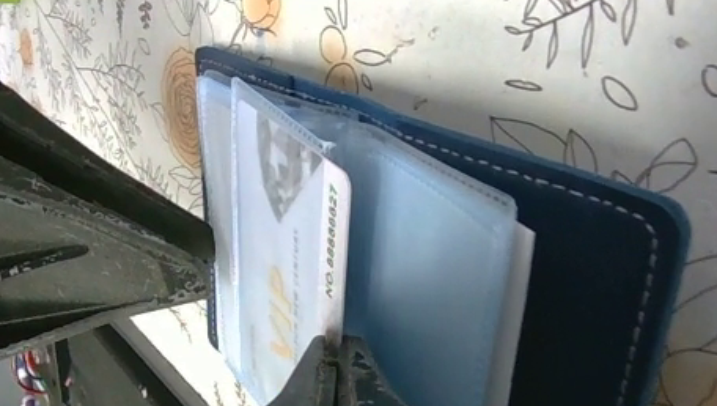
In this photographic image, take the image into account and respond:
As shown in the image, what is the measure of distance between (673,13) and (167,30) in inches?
6.59

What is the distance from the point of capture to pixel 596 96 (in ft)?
0.382

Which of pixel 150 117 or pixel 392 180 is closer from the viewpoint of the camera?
pixel 392 180

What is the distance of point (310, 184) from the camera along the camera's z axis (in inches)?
5.56

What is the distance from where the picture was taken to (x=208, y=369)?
0.833ft

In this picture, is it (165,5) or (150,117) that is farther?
(150,117)

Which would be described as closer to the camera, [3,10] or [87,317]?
[87,317]

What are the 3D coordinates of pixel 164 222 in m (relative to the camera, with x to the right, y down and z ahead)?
(-0.056, 0.006, 0.195)

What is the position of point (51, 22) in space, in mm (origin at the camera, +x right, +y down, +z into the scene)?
(-139, -81, 311)

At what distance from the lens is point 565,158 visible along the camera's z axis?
123 millimetres

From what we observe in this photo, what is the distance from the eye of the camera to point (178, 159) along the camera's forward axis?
0.784 feet

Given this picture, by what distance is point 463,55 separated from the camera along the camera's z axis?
5.37 inches

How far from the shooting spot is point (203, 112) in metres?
0.194

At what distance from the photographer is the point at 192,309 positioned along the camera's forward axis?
25.3cm

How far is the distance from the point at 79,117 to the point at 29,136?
0.125 m

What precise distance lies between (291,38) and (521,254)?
0.316 ft

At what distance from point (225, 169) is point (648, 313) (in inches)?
4.70

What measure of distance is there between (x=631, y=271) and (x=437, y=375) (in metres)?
0.042

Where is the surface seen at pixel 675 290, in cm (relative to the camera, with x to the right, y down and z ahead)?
(4.6, 1.3, 9.8)

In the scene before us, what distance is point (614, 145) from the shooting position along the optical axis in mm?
115

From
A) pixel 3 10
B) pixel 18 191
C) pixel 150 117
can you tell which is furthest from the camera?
pixel 3 10

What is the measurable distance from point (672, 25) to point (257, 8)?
0.113m

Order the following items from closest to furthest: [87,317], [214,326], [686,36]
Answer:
[686,36] → [87,317] → [214,326]
